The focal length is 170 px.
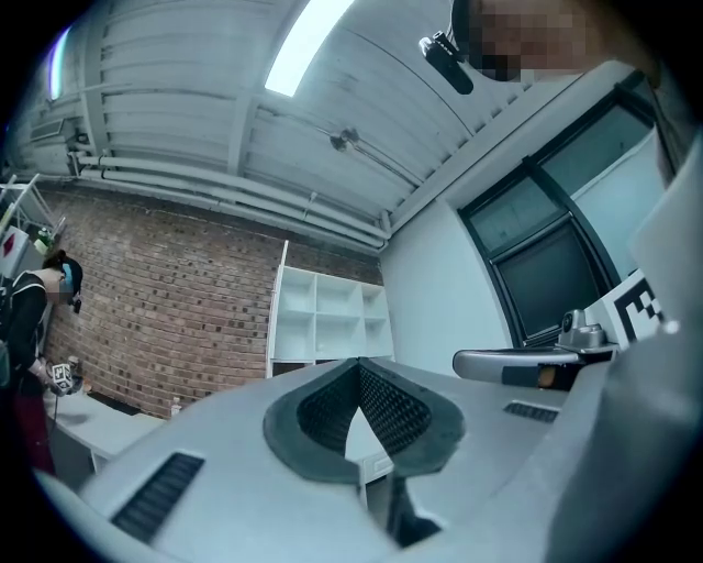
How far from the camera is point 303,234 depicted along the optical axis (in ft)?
5.70

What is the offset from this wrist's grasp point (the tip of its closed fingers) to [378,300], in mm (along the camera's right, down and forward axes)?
(220, 141, 1475)

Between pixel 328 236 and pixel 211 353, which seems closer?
pixel 211 353

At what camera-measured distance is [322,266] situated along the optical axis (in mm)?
1702

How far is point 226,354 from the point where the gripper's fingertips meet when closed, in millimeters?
1309

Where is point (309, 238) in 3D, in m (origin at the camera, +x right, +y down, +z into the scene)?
(-0.502, -0.470, 1.762)

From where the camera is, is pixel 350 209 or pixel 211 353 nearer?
pixel 211 353

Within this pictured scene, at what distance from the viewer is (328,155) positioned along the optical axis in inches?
51.42

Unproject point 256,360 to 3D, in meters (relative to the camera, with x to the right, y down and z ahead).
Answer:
(-0.715, 0.579, 1.038)

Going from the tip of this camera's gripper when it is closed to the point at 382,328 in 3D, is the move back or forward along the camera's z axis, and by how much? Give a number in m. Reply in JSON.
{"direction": "forward", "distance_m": 1.350}

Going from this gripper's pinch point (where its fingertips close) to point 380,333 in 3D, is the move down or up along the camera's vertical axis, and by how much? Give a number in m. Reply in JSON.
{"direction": "down", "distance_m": 0.429}

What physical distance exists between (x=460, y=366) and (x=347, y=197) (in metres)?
1.93

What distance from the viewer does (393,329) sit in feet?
5.96

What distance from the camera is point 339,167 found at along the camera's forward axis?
1425mm

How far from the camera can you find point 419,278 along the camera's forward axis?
5.371 ft

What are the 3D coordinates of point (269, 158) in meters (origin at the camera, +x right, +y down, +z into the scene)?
(-0.791, -1.132, 1.240)

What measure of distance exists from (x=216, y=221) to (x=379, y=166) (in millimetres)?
1645

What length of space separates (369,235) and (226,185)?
151.7 cm

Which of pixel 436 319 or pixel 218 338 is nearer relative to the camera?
pixel 218 338

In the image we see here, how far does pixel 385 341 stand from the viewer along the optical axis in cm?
140.3

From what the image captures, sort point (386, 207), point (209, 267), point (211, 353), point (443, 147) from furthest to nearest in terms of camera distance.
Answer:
point (386, 207)
point (443, 147)
point (209, 267)
point (211, 353)

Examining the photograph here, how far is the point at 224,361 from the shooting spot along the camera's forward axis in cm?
91.0

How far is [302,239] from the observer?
1.71 metres

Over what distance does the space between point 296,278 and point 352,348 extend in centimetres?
74.0

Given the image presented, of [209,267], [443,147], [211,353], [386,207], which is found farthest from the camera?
[386,207]

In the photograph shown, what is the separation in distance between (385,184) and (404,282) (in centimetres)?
109.1

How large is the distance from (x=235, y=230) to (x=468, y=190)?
2.28 metres
